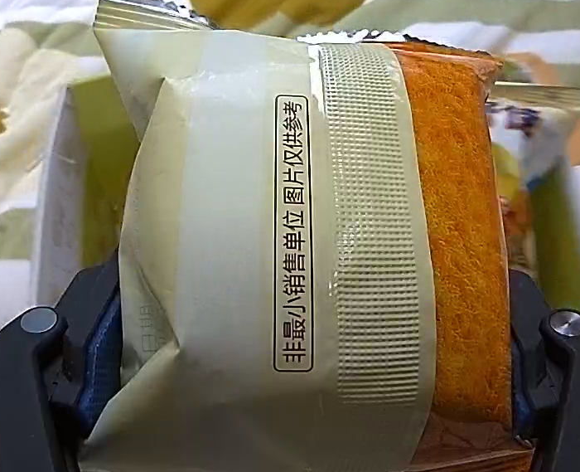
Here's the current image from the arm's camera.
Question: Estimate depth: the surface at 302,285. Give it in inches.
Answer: 2.7

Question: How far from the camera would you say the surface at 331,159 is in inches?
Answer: 3.0

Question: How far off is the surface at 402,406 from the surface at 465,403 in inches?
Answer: 0.4

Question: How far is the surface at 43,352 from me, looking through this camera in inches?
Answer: 2.9

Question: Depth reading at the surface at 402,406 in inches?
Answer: 2.8

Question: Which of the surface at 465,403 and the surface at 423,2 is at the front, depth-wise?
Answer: surface at 465,403

